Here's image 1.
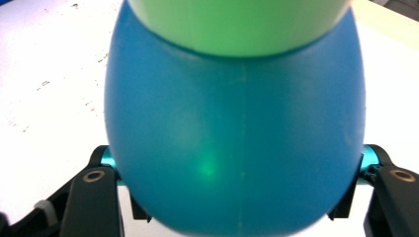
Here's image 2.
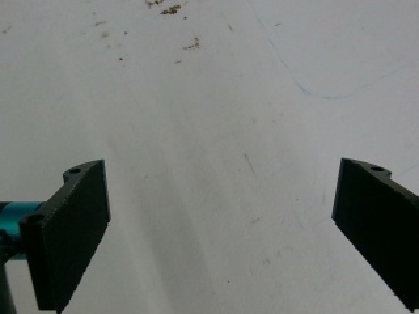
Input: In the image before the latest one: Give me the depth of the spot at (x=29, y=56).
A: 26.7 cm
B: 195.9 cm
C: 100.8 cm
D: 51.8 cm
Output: A
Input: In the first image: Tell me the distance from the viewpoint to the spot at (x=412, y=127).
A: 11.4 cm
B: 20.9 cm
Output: B
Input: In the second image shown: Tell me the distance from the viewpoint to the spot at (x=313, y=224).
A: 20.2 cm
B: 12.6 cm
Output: A
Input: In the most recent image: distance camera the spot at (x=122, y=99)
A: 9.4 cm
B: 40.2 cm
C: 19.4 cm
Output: C
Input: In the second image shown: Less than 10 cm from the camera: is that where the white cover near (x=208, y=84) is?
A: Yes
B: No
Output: B
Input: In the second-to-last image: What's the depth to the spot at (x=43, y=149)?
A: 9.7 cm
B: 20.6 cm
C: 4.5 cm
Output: B
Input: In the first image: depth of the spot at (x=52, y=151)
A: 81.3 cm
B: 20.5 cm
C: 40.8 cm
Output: B
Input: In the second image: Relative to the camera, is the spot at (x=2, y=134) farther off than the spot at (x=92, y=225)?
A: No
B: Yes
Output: B
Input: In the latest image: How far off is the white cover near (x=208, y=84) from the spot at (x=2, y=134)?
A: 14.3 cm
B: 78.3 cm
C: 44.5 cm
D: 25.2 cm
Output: A
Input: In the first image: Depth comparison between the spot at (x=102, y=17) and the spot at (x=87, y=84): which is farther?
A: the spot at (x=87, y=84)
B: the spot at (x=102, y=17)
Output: B
